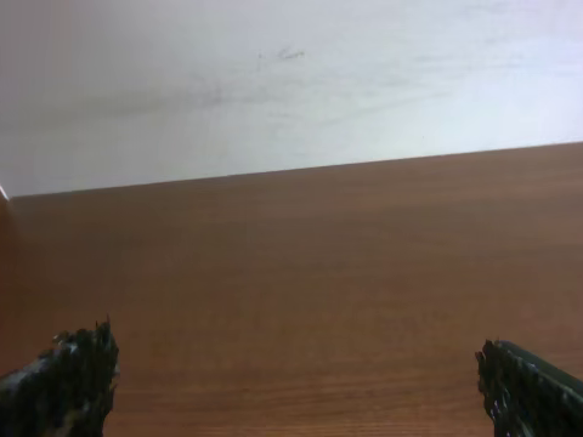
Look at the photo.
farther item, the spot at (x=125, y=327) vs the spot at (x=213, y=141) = spot at (x=213, y=141)
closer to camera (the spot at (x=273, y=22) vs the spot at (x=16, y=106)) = spot at (x=273, y=22)
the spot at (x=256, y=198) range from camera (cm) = 55.2
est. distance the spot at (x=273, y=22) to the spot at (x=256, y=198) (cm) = 23.4
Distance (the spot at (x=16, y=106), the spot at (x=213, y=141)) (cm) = 29.5
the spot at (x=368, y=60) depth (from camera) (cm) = 53.3
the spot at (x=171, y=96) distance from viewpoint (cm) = 57.6
